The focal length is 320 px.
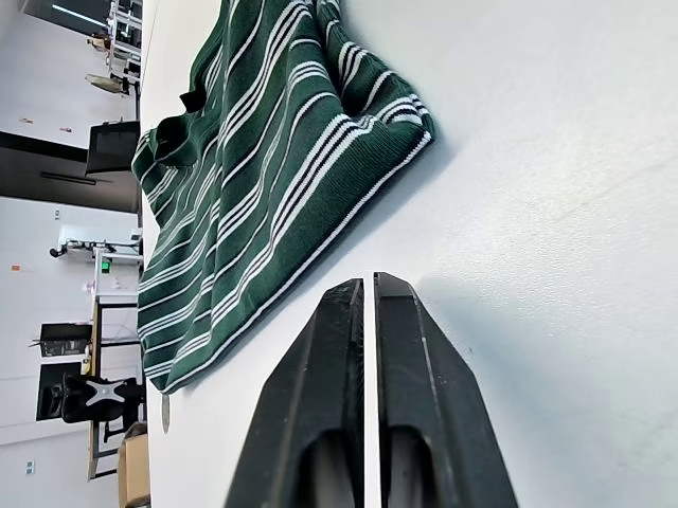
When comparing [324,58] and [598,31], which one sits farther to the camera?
[324,58]

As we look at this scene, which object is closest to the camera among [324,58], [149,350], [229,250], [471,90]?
[471,90]

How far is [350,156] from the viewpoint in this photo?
4.51 inches

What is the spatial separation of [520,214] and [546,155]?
16mm

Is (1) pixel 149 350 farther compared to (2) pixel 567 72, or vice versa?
(1) pixel 149 350

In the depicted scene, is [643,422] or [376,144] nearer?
[643,422]

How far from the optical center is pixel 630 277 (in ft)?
0.235

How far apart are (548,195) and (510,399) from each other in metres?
0.056

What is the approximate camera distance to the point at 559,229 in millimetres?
82

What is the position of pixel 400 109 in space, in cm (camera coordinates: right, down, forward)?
(1.7, -5.6, 11.1)

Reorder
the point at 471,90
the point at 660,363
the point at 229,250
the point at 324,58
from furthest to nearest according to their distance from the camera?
the point at 229,250, the point at 324,58, the point at 471,90, the point at 660,363

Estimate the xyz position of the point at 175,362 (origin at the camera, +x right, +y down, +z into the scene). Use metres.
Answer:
(-0.164, 0.085, 0.300)

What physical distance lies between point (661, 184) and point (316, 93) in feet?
0.366

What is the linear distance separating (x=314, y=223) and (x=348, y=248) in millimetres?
18

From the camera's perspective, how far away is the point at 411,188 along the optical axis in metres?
0.114

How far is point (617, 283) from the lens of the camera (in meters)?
0.073

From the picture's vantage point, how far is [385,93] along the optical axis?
4.65 inches

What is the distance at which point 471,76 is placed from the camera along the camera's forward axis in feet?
0.330

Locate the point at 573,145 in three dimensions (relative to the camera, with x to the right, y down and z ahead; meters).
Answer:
(0.056, -0.032, 0.081)

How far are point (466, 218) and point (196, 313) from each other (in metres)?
0.247

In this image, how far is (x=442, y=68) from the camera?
108 mm

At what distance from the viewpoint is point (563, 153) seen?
82 millimetres
